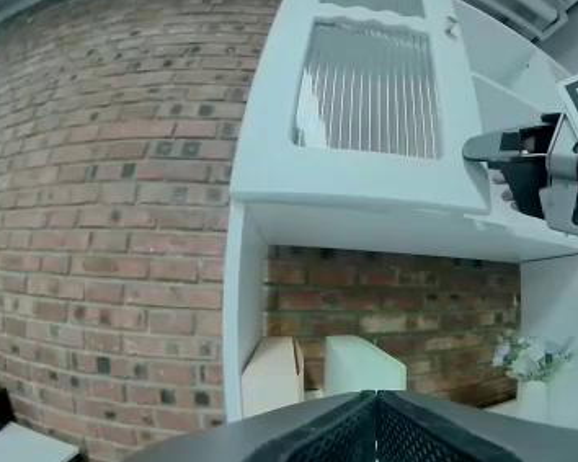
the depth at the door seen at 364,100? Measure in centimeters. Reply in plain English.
In this image, the depth of the door seen at 364,100 is roughly 31.3 centimeters.
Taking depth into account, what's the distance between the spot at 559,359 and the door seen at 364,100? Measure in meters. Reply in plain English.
From the spot at 559,359 to the door seen at 364,100 it is 0.630 meters.
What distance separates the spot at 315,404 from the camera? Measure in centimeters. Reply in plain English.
The spot at 315,404 is at a depth of 8.9 centimeters.
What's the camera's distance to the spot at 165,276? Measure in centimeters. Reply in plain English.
The spot at 165,276 sits 56.8 centimeters from the camera.
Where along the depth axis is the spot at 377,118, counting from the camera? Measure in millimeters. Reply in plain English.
Seen from the camera, the spot at 377,118 lies at a depth of 305 millimeters.
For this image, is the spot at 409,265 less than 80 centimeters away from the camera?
Yes.
